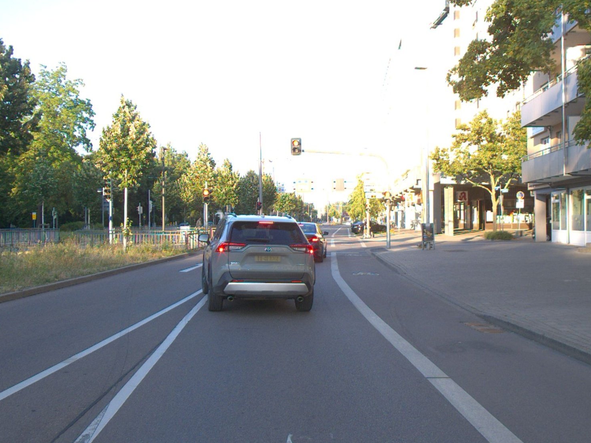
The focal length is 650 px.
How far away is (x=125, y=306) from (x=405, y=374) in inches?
262

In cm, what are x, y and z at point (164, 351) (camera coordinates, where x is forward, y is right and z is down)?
(788, -159, 151)

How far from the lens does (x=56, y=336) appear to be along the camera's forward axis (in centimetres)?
878

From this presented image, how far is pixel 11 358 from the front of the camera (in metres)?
7.33

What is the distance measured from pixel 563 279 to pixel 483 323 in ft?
19.5

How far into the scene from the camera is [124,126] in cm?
2634

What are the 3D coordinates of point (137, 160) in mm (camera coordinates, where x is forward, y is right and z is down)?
(25894, -6337, -2319)

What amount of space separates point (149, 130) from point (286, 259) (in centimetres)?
1690

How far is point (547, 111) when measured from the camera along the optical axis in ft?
96.1

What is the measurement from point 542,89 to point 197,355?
87.6 ft

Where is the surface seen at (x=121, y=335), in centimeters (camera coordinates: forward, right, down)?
(896, -241, 150)

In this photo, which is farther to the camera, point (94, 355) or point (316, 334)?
point (316, 334)

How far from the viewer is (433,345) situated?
8.54m

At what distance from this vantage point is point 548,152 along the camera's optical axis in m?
34.6

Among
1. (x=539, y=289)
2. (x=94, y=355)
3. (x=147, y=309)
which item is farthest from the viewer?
(x=539, y=289)

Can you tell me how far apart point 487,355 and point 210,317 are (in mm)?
4649

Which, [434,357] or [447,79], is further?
[447,79]

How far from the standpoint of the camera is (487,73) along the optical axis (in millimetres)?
18653

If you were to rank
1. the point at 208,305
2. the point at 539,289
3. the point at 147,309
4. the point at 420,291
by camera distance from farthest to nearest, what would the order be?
1. the point at 420,291
2. the point at 539,289
3. the point at 208,305
4. the point at 147,309

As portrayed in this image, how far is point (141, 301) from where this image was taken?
41.6 ft

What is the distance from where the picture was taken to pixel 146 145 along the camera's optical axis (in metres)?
26.0

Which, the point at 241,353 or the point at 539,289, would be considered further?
the point at 539,289

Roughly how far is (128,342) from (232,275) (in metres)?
2.46
